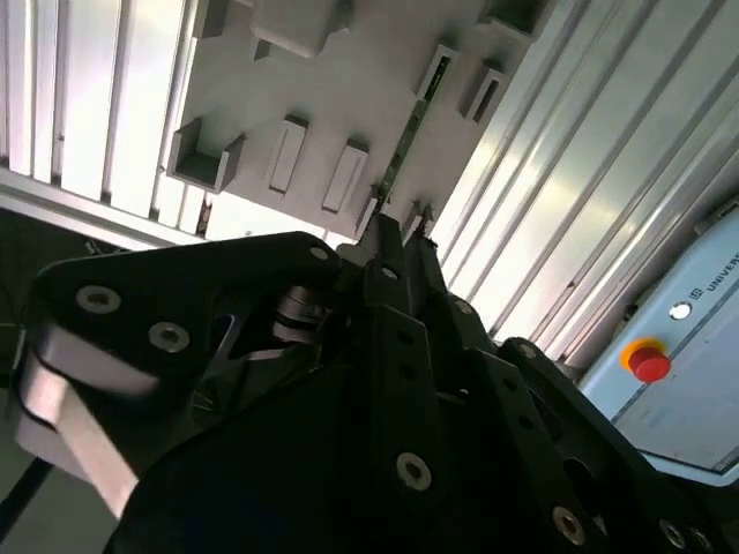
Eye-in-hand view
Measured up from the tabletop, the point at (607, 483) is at 28.4 cm.
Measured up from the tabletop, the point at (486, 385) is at 27.3 cm.
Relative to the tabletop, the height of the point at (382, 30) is 0.0 cm.
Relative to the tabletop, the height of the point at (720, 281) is 4.4 cm.
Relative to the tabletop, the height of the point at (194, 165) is 1.9 cm.
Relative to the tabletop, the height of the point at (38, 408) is 28.8 cm.
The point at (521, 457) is 29.2 cm above the tabletop.
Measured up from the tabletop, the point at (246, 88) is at 0.0 cm.
